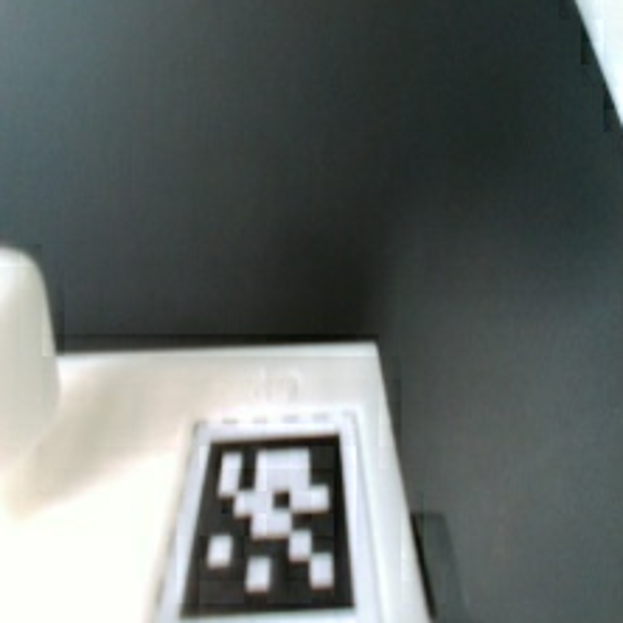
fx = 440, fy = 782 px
Along the viewing direction, how far away is point <484, 433>? Reply in plain English. -> Estimated at 11.0 centimeters.
What is the true 3D distance from point <318, 68> to point <461, 543>? Reply in plain English. -> 7.6 centimeters or so.
Depth reading at point <607, 231>? Reply in plain English. -> The depth is 9.9 centimeters.
